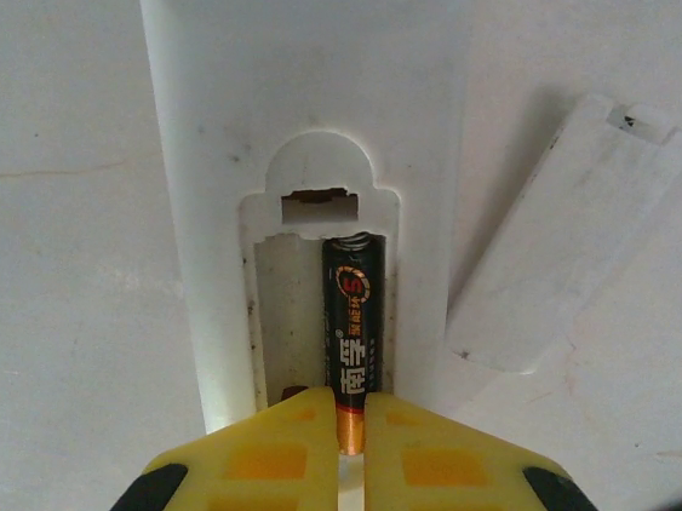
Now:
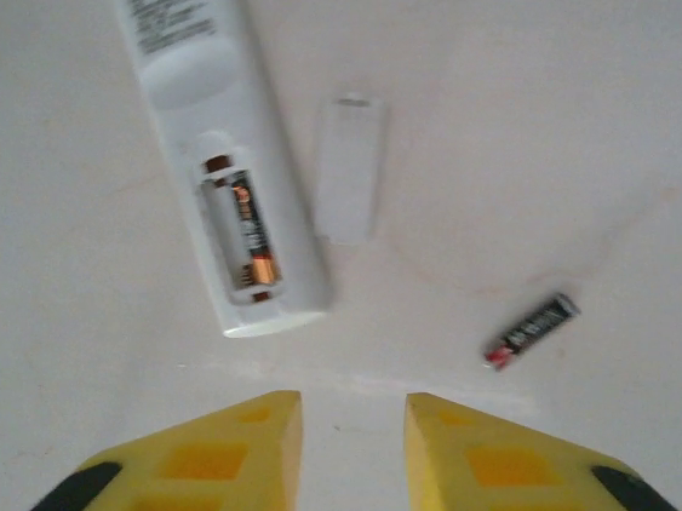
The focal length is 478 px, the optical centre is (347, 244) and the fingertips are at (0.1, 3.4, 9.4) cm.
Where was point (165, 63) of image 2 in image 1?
out of view
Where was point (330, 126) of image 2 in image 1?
[569, 165]
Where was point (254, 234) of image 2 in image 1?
[360, 367]
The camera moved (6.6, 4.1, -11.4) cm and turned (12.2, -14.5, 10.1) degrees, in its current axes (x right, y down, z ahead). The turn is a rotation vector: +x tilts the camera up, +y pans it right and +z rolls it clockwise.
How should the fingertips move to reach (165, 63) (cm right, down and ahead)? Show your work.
Same point in image 1: out of view, so can't triangulate
Depth by eye ≈ 18.4 cm
Right of the camera = (x - centre x) · depth / focal length = (165 - 347) · 18.4 / 478 = -7.0 cm
Down from the camera = (y - centre y) · depth / focal length = (63 - 244) · 18.4 / 478 = -7.0 cm
From the fingertips = (right, down, depth) - fingertips = (-7.0, -7.0, 18.4) - (0.1, 3.4, 9.4) = (-7.1, -10.4, 9.0) cm
Between the fingers? no
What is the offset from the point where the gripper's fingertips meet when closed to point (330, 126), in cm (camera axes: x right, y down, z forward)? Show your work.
Same point in image 1: (569, 165)
Lens distortion: small
Without the rotation = (569, 165) rotated by (-12.2, 14.5, -10.1) degrees = (720, 208)
Parallax in x = 720 - 330 = 390 px
Pixels from centre = 720 - 347 = 373 px
Depth = (focal length · move right - pixels from centre · move ahead) / parallax = (478 · 6.6 - 373 · (-11.4)) / 390 = (3154.8 - (-4252.2)) / 390 = 7407 / 390 = 19.0 cm
Right of the camera = (x - centre x) · depth / focal length = (330 - 347) · 19.0 / 478 = -0.7 cm
Down from the camera = (y - centre y) · depth / focal length = (126 - 244) · 19.0 / 478 = -4.7 cm
From the fingertips = (right, down, depth) - fingertips = (-0.7, -4.7, 19.0) - (0.1, 3.4, 9.4) = (-0.8, -8.1, 9.6) cm
Between the fingers? no
